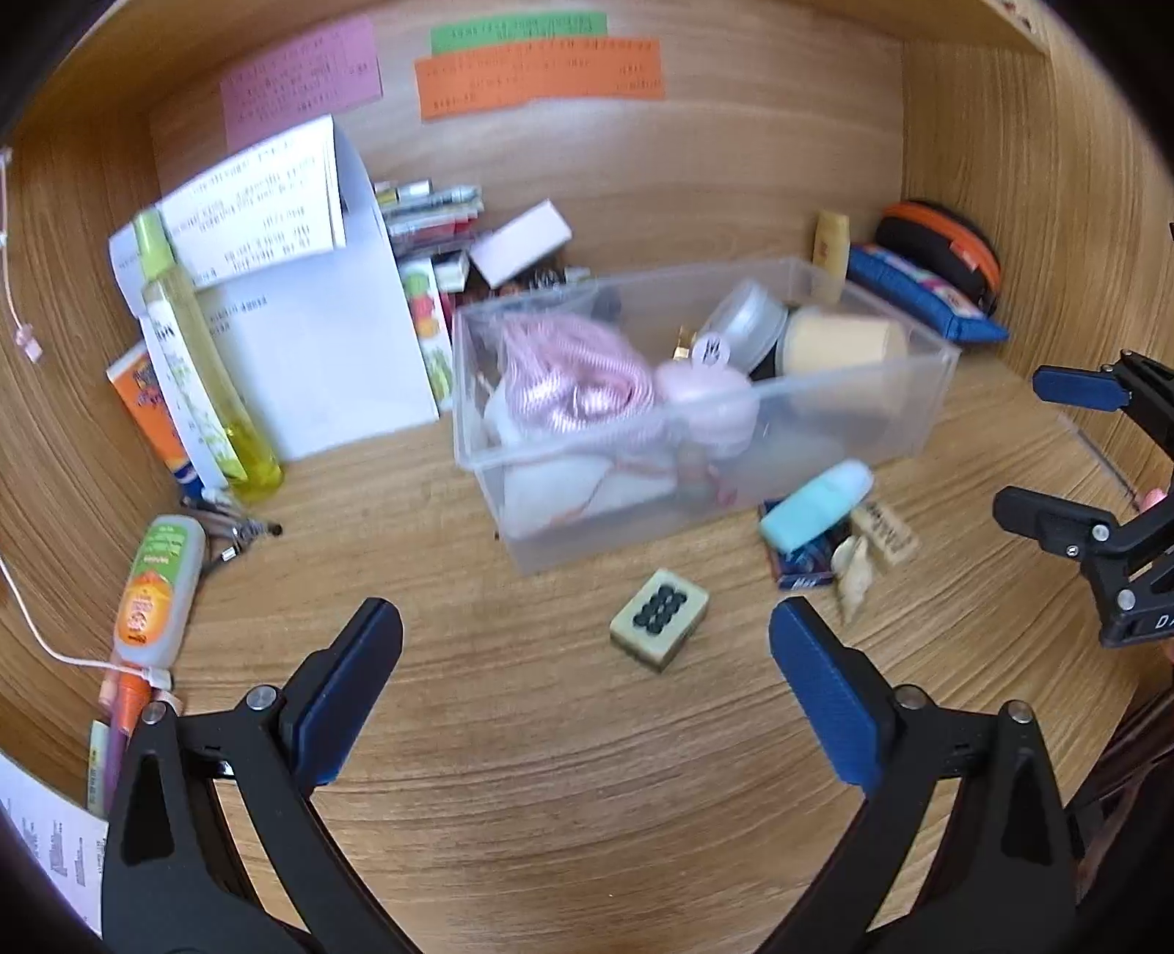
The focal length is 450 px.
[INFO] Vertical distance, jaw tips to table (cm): 5.2
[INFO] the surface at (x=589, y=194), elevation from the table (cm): 12.0
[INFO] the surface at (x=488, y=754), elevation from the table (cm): 0.0
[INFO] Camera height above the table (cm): 16.4
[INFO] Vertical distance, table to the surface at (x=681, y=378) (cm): 4.8
